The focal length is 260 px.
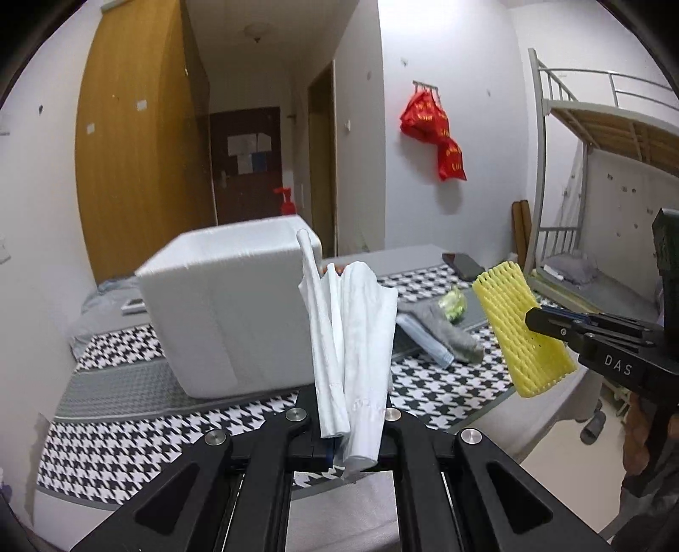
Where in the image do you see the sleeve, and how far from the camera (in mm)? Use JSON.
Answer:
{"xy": [520, 327], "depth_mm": 178}

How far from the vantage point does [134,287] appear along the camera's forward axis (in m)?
1.067

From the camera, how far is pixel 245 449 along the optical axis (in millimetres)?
65

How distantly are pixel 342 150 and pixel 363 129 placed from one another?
39.8cm

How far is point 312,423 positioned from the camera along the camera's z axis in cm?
7.9

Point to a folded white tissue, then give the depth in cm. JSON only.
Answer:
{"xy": [352, 336], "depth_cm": 9.1}

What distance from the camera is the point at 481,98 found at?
1.339 metres

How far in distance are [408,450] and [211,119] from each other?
417.6 centimetres

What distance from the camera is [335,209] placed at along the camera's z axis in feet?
7.865

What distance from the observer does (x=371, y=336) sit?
0.095 metres

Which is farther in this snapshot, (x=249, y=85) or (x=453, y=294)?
(x=249, y=85)

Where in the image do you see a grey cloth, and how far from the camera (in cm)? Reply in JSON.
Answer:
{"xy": [446, 329], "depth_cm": 34.4}

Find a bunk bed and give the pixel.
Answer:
(617, 129)

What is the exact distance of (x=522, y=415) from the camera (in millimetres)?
220

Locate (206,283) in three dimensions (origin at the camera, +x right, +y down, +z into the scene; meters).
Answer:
(-0.118, -0.010, 0.205)

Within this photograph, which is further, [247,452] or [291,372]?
[291,372]

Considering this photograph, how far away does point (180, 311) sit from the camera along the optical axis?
208 mm

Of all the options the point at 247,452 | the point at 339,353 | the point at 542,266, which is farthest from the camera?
the point at 542,266

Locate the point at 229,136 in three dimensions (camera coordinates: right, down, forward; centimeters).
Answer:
(-160.6, -228.8, 298.9)

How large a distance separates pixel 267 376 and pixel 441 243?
5.703ft

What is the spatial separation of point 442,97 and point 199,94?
8.166 feet
